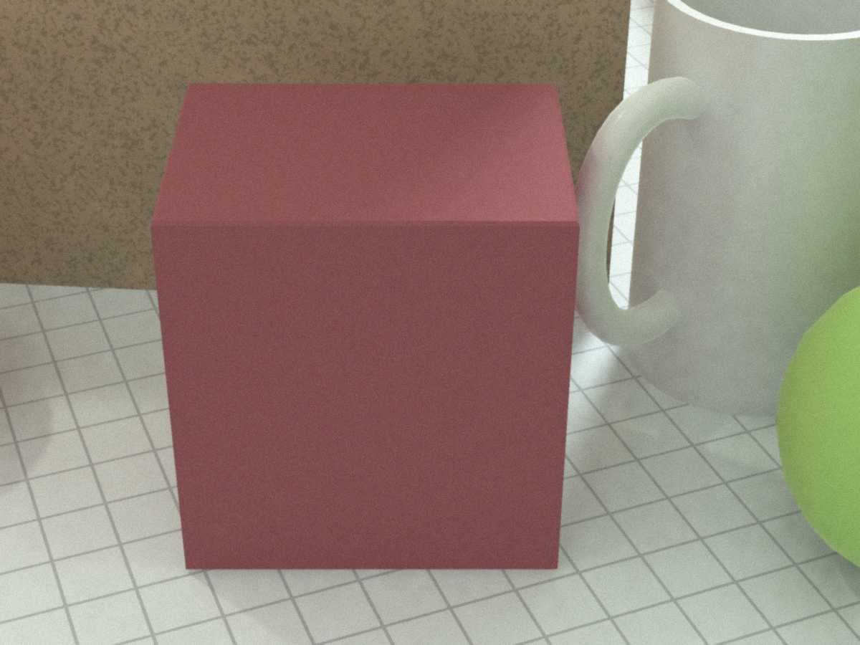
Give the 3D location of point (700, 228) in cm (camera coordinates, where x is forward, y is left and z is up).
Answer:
(41.7, -6.9, 2.4)

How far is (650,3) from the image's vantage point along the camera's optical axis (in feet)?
2.229

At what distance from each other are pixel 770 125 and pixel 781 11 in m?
0.063

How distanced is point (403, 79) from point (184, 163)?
107 millimetres

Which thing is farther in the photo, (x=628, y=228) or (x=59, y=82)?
(x=628, y=228)

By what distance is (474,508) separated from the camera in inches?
14.92

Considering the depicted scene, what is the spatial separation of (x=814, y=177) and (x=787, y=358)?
0.179ft

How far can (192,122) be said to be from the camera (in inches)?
14.72

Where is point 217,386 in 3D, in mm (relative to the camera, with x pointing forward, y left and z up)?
(359, 47, -14)

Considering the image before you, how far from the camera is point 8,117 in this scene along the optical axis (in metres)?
0.464

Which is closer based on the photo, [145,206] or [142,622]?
[142,622]

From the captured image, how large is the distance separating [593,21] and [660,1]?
0.033 m

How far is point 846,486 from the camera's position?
1.168 ft

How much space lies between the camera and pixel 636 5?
2.222 ft

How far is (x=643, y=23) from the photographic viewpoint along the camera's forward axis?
66.2 cm

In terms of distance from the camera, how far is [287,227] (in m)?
0.337

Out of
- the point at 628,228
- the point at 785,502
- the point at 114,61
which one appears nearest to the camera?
the point at 785,502

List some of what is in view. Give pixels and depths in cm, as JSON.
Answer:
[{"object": "box", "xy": [368, 324], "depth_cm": 35.0}]
